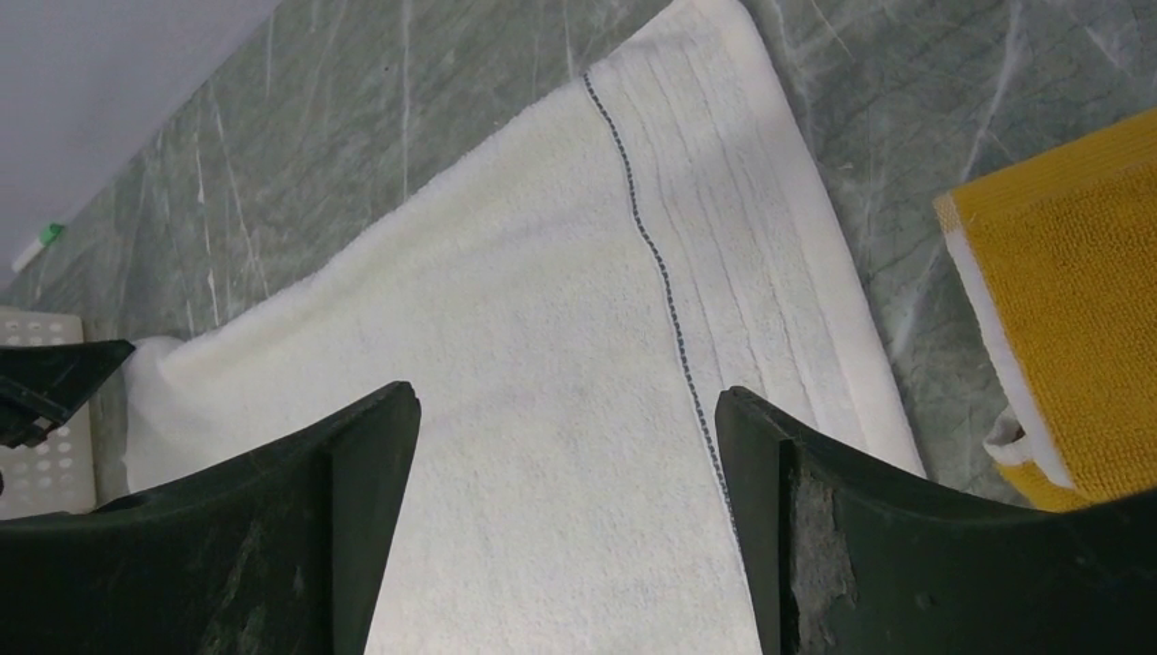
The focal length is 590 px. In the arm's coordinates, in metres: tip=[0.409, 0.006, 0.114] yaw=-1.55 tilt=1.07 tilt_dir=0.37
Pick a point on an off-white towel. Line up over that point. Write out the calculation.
Off-white towel: pixel (609, 276)
Going straight down, the gripper lands at: (716, 392)
Offset right in the image ≈ -0.048 m
Offset up in the image ≈ 0.051 m
Image right, in the arm's axes = (cos(yaw), sin(yaw)) = (cos(-1.55), sin(-1.55)) = (0.021, -1.000)
Image up, in the arm's axes = (-sin(yaw), cos(yaw)) = (1.000, 0.021)
Move = offset right × image right + offset up × image up = -0.048 × (0.021, -1.000) + 0.051 × (1.000, 0.021) = (0.050, 0.049) m
Goal = tip + move = (0.409, 0.006) + (0.050, 0.049) = (0.459, 0.055) m
Length of the move = √(0.050² + 0.049²) = 0.070 m
Lined up already (within 0.02 m)? 0.070 ≥ 0.02, so no
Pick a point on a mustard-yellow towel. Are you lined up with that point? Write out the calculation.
Mustard-yellow towel: pixel (1049, 224)
Going straight down, the gripper lands at: (716, 392)
Offset right in the image ≈ 0.110 m
Offset up in the image ≈ 0.051 m
Image right, in the arm's axes = (cos(yaw), sin(yaw)) = (cos(-1.55), sin(-1.55)) = (0.021, -1.000)
Image up, in the arm's axes = (-sin(yaw), cos(yaw)) = (1.000, 0.021)
Move = offset right × image right + offset up × image up = 0.110 × (0.021, -1.000) + 0.051 × (1.000, 0.021) = (0.053, -0.109) m
Goal = tip + move = (0.409, 0.006) + (0.053, -0.109) = (0.462, -0.103) m
Length of the move = √(0.053² + (-0.109)²) = 0.121 m
Lined up (within 0.02 m)? 0.121 ≥ 0.02, so no
